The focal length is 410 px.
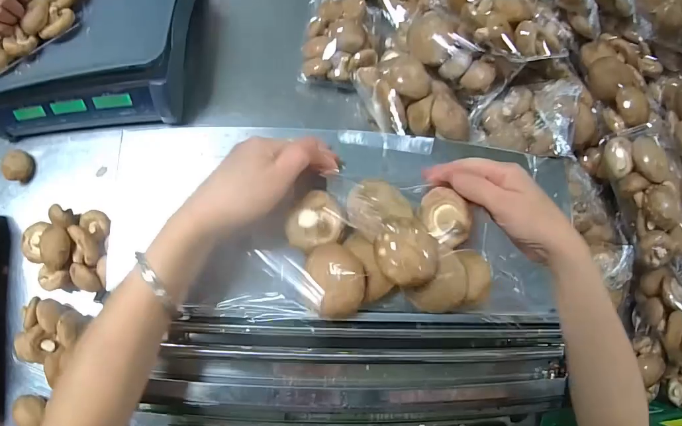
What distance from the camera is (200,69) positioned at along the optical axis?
0.591 metres

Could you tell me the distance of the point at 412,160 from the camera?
40.6 cm

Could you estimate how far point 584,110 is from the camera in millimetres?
479

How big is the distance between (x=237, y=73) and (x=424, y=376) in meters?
0.512

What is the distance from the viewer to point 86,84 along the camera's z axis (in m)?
0.464

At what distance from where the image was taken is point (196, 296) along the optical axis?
1.157ft

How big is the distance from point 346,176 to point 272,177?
0.113 m

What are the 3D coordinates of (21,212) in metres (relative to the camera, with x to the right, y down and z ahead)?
(-0.497, -0.024, 0.501)

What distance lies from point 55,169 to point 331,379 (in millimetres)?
524

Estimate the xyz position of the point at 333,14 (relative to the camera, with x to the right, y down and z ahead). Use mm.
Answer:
(0, -319, 595)

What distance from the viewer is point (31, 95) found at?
1.512 ft

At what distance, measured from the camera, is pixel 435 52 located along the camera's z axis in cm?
51.3

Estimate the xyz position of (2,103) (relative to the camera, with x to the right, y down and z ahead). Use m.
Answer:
(-0.505, -0.203, 0.457)

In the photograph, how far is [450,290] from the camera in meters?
0.332

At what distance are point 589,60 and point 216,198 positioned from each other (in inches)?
22.76

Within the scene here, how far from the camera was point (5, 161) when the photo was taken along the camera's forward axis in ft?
1.589
